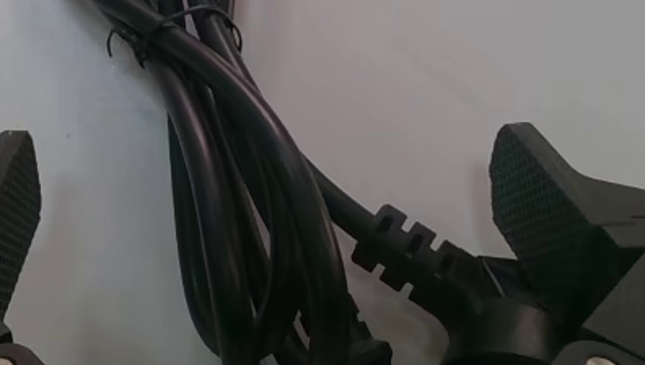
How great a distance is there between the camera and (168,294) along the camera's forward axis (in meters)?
0.170

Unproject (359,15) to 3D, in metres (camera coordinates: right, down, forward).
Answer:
(0.009, -0.044, 0.188)

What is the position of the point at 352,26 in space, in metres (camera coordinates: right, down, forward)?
(0.007, -0.041, 0.187)

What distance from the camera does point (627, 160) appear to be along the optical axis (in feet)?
0.577

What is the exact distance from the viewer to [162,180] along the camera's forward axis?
0.178 meters

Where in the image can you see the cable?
(199,106)

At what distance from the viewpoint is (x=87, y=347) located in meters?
0.164

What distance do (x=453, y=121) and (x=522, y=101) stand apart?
0.056 ft

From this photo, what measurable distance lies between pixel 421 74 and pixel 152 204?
0.247ft

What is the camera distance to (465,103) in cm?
18.1

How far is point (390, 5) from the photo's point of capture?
0.189 metres

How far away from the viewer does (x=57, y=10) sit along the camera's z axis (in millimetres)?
194

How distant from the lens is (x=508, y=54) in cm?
18.4
